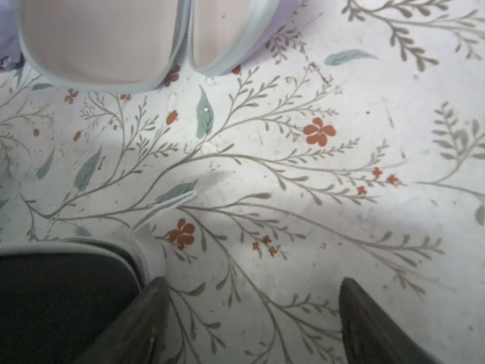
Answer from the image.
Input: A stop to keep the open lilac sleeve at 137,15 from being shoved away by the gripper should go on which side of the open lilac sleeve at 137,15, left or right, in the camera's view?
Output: left
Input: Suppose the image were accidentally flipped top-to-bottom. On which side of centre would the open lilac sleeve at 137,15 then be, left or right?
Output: left
